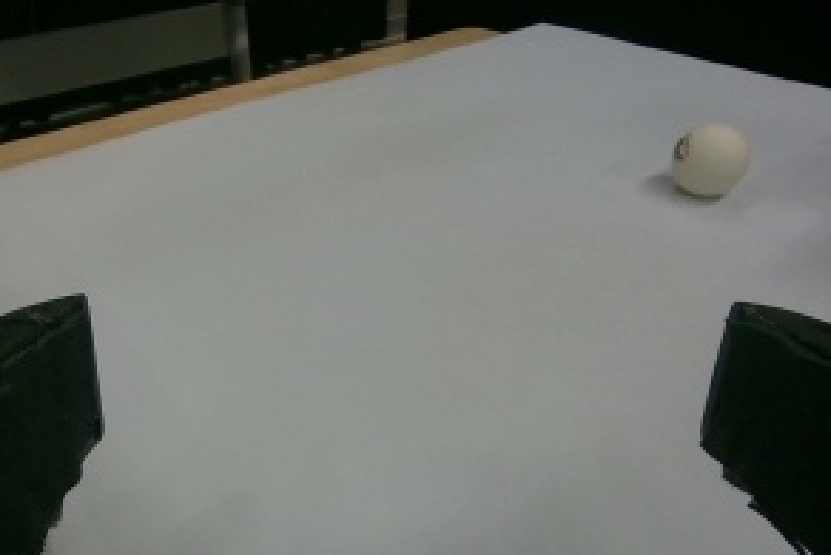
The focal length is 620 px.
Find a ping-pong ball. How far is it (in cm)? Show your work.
Location: (710, 157)
Endpoints: (711, 123), (711, 194)
Size in pixels = 194 - 123 = 71 px
Real size ≈ 4.0 cm
Depth = focal length · real size / size in pixels = 620 · 4.0 / 71 = 34.9 cm
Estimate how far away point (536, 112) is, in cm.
46.8
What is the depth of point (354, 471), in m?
0.210
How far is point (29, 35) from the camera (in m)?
1.576
